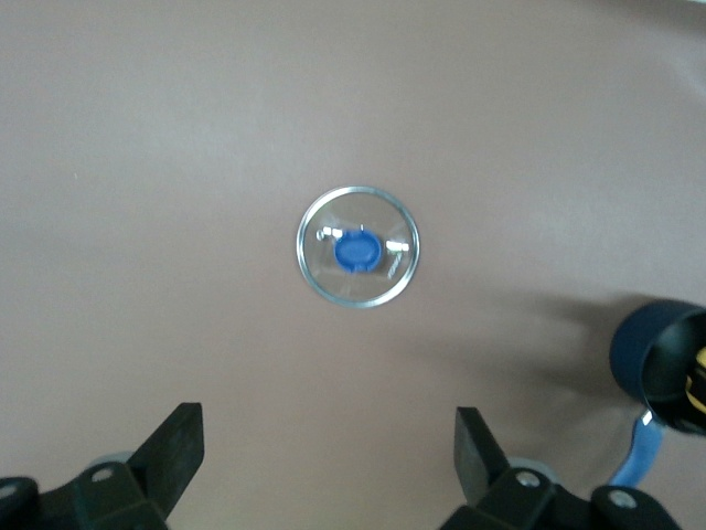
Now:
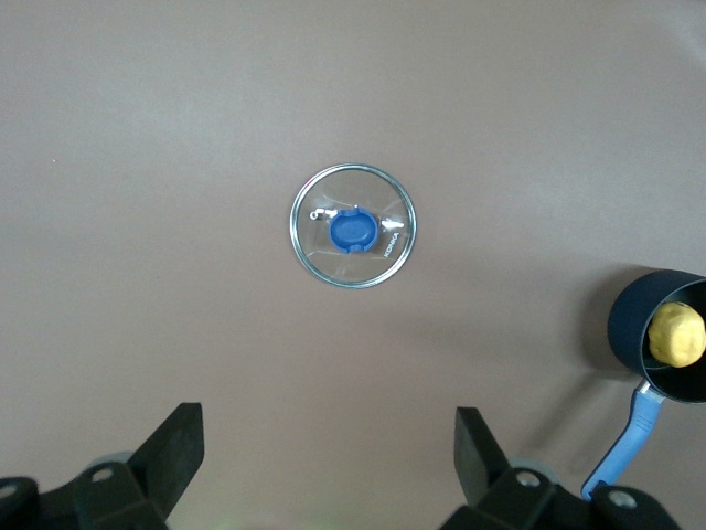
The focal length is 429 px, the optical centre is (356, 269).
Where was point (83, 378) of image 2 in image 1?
[90, 386]
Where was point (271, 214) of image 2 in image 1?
[279, 233]
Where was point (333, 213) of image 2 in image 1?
[339, 234]
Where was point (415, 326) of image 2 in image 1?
[416, 347]
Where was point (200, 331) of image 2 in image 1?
[205, 345]
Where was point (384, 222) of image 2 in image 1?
[388, 243]
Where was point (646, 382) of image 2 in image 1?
[648, 411]
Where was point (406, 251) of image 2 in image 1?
[409, 272]
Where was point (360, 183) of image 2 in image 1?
[366, 206]
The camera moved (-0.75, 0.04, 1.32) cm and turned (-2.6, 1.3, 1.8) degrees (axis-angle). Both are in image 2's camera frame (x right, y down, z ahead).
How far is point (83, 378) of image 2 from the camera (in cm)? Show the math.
Same point in image 1: (90, 386)
Lens distortion: small
With the camera's turn undone = (90, 386) rotated by (2.6, -1.3, -1.8) degrees = (83, 375)
Disparity in y = 375 - 378 = -3 px, too small to triangulate
Depth by eye ≈ 63.2 cm
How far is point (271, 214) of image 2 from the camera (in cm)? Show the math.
Same point in image 1: (279, 233)
Lens distortion: small
With the camera's turn undone = (279, 233) rotated by (2.6, -1.3, -1.8) degrees = (267, 216)
Disparity in x = 267 - 271 = -4 px, too small to triangulate
Depth by eye ≈ 59.0 cm
